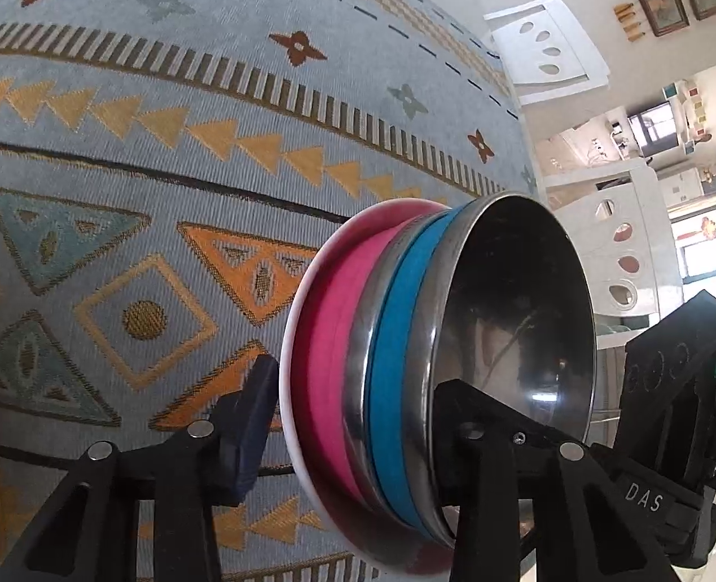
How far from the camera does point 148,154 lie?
129mm

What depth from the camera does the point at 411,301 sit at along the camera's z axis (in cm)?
7.8

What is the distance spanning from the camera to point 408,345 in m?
0.074

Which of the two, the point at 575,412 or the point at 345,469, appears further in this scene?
the point at 575,412

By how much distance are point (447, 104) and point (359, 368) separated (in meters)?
0.294

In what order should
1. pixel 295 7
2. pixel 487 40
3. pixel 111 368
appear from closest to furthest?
pixel 111 368
pixel 295 7
pixel 487 40

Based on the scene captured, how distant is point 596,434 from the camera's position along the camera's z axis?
136.0cm

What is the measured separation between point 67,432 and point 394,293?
134 millimetres

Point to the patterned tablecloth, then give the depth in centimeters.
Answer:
[140, 134], 12.7 centimeters

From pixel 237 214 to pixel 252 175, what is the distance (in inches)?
0.91

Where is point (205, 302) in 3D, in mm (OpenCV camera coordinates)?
(-64, 5, 137)

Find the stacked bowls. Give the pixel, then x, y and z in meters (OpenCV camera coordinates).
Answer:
(393, 379), at (0.008, 0.019, 0.074)

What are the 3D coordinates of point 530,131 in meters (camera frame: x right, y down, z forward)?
(0.253, -0.224, 0.418)

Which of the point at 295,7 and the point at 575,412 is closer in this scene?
the point at 575,412

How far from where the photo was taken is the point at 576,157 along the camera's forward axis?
138.48 inches

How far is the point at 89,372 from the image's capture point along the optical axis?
0.337ft

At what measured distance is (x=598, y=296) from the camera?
0.565 metres

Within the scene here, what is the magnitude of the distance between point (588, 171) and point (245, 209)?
728 millimetres

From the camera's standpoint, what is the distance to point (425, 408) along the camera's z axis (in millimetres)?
70
